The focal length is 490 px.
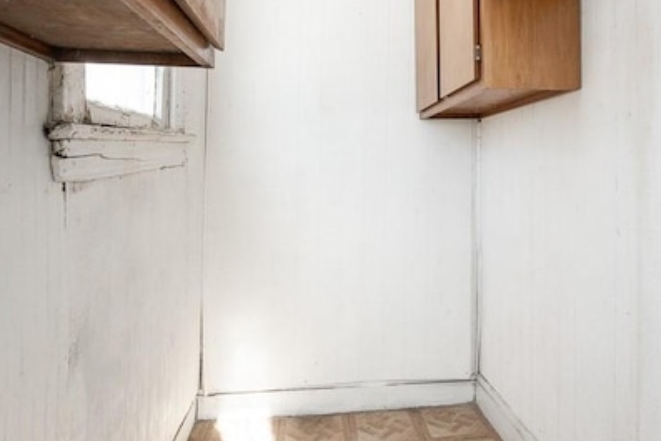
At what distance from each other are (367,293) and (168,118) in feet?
4.17

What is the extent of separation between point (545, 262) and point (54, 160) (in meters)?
1.57

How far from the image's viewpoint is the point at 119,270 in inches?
58.7

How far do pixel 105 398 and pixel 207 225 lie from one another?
4.03ft

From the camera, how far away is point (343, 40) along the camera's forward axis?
2.54 meters

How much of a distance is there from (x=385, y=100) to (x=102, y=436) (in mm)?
1891

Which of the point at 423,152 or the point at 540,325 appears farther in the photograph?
the point at 423,152

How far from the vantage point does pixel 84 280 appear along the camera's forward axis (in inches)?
50.1

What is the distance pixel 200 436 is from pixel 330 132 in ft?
5.19

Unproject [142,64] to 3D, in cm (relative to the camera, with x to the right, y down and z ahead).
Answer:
(-39, -34, 111)

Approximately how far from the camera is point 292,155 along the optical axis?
8.36 ft

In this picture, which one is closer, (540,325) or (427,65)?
(540,325)

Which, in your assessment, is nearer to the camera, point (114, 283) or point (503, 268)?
point (114, 283)

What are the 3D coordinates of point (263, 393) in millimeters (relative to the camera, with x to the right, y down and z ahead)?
(-321, 872, 2571)

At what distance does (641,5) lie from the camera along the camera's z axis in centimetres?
119

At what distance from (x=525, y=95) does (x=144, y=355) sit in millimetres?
1591

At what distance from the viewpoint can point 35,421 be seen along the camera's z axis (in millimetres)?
1066

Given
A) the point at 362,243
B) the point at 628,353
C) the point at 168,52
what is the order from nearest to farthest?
the point at 168,52
the point at 628,353
the point at 362,243

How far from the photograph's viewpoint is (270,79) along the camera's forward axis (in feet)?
8.28

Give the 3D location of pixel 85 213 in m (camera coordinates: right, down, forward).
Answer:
(-0.58, -0.02, 1.28)

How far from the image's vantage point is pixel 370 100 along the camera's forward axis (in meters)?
2.55

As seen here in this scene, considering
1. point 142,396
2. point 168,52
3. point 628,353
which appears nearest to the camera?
point 168,52

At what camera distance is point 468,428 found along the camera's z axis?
2.34 metres
